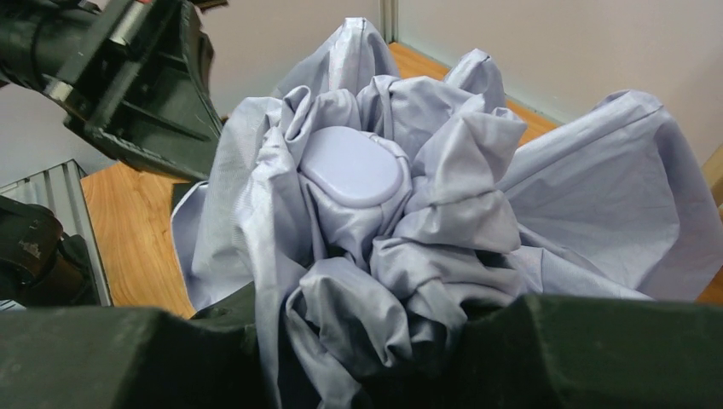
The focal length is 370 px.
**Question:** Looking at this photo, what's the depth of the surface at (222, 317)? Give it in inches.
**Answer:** Roughly 2.8 in from the viewpoint.

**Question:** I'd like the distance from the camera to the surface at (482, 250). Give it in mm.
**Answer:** Somewhere near 85 mm.

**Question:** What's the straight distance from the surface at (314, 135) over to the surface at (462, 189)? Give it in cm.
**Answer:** Roughly 4.0 cm.

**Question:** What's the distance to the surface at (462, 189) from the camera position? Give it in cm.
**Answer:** It's about 7.9 cm away.

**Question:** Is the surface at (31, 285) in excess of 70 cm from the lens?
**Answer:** No

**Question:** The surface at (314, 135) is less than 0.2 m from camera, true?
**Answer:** Yes

